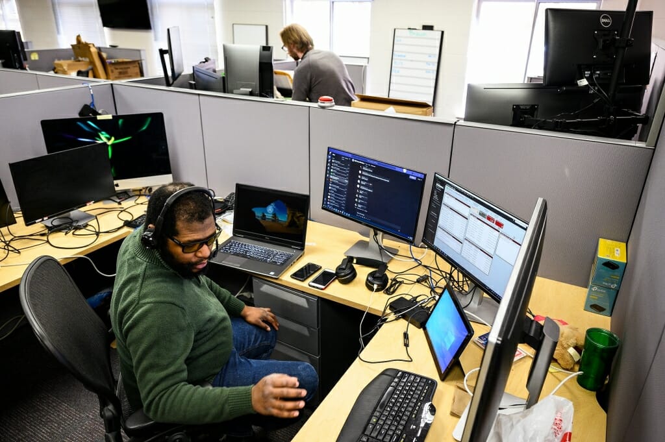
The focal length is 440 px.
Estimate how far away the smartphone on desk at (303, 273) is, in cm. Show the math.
Edge pixels: (290, 277), (321, 266)
Real size ~ 13.6 cm
Apparent size = sqrt((321 - 290)**2 + (277 - 266)**2) = 33 px
Depth = focal length * real size / apparent size = 440 * 13.6 / 33 = 181.3 cm
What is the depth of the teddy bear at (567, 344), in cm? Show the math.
Edge pixels: (573, 326), (565, 369)
Real size ~ 13.3 cm
Apparent size = sqrt((573 - 565)**2 + (369 - 326)**2) = 44 px
Depth = focal length * real size / apparent size = 440 * 13.3 / 44 = 133.0 cm
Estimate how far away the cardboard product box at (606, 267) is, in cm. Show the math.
Edge pixels: (615, 240), (604, 287)
Real size ~ 16.5 cm
Apparent size = sqrt((615 - 604)**2 + (287 - 240)**2) = 48 px
Depth = focal length * real size / apparent size = 440 * 16.5 / 48 = 151.2 cm
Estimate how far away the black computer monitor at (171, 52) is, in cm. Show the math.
Edge pixels: (167, 28), (174, 83)
Real size ~ 35.8 cm
Apparent size = sqrt((174 - 167)**2 + (83 - 28)**2) = 55 px
Depth = focal length * real size / apparent size = 440 * 35.8 / 55 = 286.4 cm
